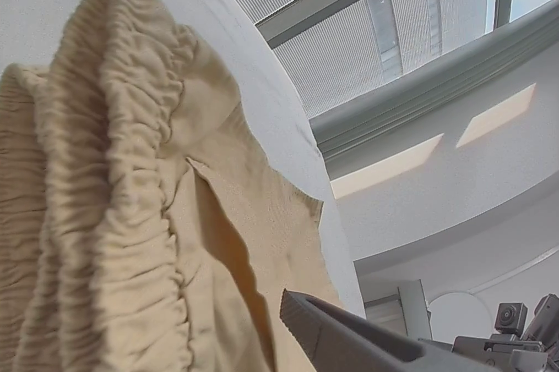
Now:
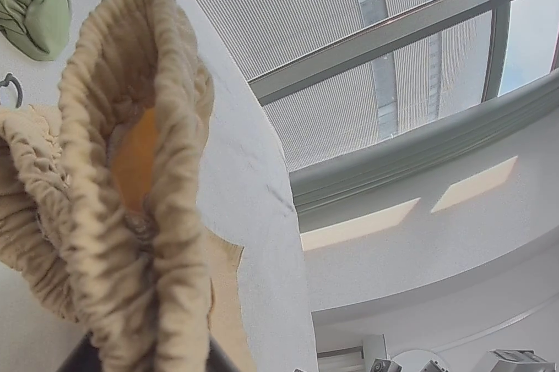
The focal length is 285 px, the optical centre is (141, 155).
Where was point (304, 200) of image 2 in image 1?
[325, 147]
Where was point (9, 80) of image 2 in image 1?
out of view
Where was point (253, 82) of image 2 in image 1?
[257, 26]
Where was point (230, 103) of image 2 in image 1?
[243, 36]
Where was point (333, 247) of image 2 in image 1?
[359, 194]
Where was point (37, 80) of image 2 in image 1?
out of view
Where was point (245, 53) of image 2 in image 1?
out of view
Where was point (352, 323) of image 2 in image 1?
[386, 271]
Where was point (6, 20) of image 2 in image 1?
out of view
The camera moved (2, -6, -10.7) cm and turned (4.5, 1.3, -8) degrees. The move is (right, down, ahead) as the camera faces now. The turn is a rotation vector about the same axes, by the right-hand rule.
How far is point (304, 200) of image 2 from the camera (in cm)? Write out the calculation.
Same point in image 1: (325, 147)
Lens distortion: too large to triangulate
Depth: about 189.7 cm
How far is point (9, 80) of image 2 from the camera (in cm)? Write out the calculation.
Same point in image 1: out of view, so can't triangulate
Depth: about 21.7 cm
